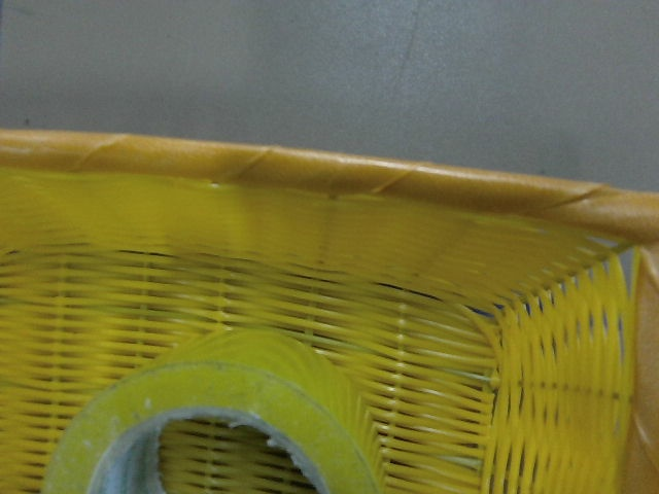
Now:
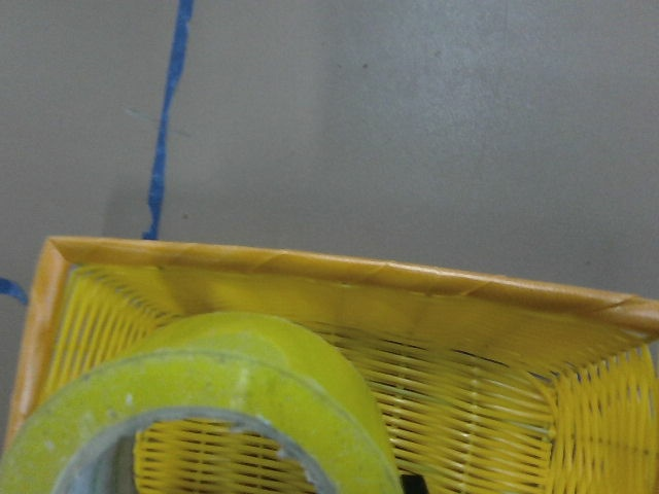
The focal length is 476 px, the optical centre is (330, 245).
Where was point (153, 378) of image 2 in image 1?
moved
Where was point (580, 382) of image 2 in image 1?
[529, 315]
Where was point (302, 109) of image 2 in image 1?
out of view
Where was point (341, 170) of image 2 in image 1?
[234, 57]
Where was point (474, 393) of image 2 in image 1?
[400, 336]
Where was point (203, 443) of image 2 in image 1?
[55, 413]
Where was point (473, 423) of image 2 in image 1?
[399, 373]
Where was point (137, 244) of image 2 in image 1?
out of view
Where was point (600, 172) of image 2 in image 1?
[556, 60]
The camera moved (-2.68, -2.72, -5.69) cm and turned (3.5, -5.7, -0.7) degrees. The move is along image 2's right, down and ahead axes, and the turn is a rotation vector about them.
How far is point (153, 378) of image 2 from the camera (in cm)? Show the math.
Same point in image 1: it moved, so can't triangulate
Estimated depth ≈ 10.0 cm
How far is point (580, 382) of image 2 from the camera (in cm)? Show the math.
Same point in image 1: (529, 315)
Lens distortion: small
Without the rotation = (529, 315) rotated by (-3.5, 5.7, 0.7) degrees = (589, 352)
Shift in y = 352 - 382 = -30 px
Pixels from centre = 352 - 245 = 107 px
Depth = (focal length * move down - pixels from centre * move ahead) / shift = (476 * (-2.72) - 107 * (-5.69)) / (-30) = (-1294.72 - (-608.83)) / (-30) = -685.89 / (-30) = 22.9 cm
